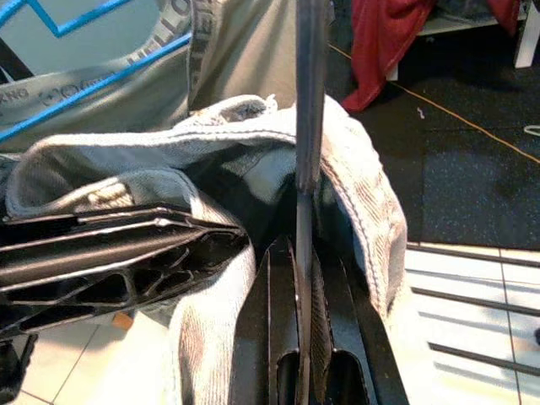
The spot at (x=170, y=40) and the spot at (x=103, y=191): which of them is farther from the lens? The spot at (x=170, y=40)
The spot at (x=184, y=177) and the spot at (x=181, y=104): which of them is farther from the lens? The spot at (x=181, y=104)
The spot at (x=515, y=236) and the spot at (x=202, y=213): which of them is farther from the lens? The spot at (x=515, y=236)
